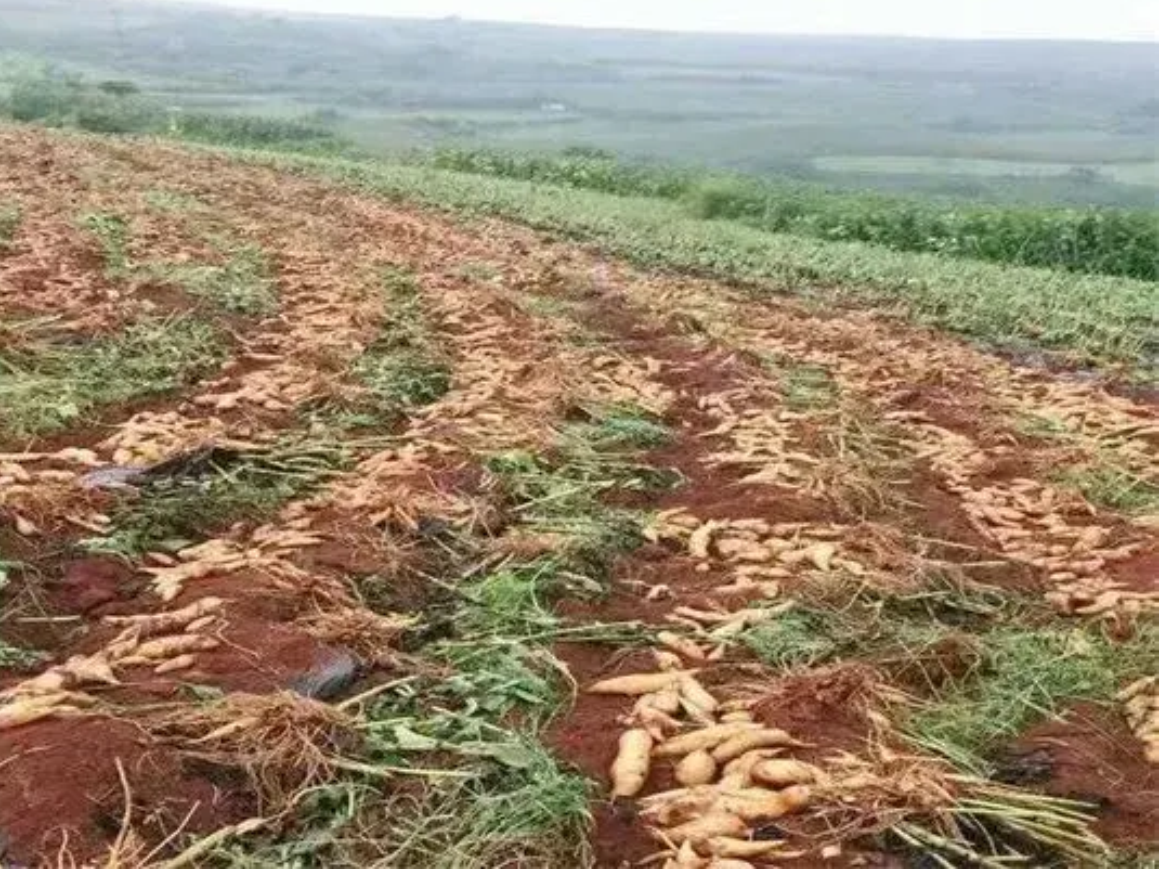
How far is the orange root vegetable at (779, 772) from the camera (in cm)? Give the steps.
Opposite edges: (751, 772), (814, 772)
Physical size: about 14.3 cm
Apparent size = 814 - 751 = 63 px
Focal length: about 1450 px
Depth = focal length * physical size / apparent size = 1450 * 14.3 / 63 = 329.1 cm
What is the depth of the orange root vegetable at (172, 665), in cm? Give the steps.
Opposite edges: (153, 669), (196, 658)
Physical size: about 11.3 cm
Apparent size = sqrt((196 - 153)^2 + (669 - 658)^2) = 44 px
Depth = focal length * physical size / apparent size = 1450 * 11.3 / 44 = 372.4 cm
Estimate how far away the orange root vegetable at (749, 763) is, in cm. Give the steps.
Opposite edges: (719, 785), (778, 750)
Physical size: about 15.7 cm
Apparent size = sqrt((778 - 719)^2 + (785 - 750)^2) = 69 px
Depth = focal length * physical size / apparent size = 1450 * 15.7 / 69 = 329.9 cm
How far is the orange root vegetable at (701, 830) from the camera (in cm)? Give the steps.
Opposite edges: (667, 836), (744, 821)
Physical size: about 16.8 cm
Apparent size = sqrt((744 - 667)^2 + (836 - 821)^2) = 78 px
Depth = focal length * physical size / apparent size = 1450 * 16.8 / 78 = 312.3 cm
